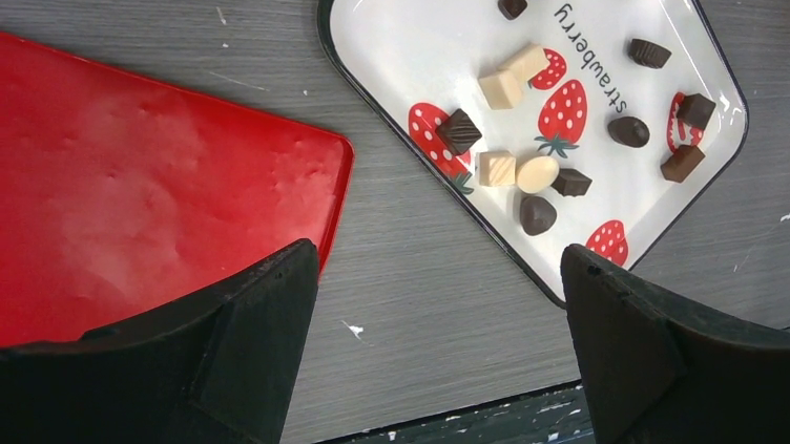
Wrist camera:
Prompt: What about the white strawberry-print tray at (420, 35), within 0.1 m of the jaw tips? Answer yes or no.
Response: no

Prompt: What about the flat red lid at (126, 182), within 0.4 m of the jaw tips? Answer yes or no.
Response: yes

